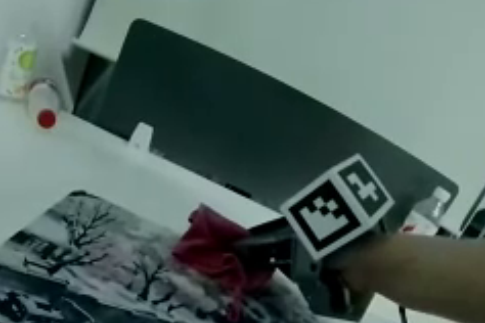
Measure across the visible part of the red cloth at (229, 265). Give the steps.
Actual size ≈ 12.0 cm
Endpoints: (190, 220), (252, 291)
Size in the image = √((252 - 190)² + (291 - 220)²) = 94 px
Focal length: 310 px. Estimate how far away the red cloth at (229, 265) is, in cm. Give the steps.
Distance from the camera = focal length × actual size / size in the image = 310 × 12.0 / 94 = 39.6 cm
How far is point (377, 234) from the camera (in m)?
0.29
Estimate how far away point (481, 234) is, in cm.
89.2
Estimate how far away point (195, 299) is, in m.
0.33
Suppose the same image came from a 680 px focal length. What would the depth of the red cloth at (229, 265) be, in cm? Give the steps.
Distance from the camera = focal length × actual size / size in the image = 680 × 12.0 / 94 = 86.8 cm
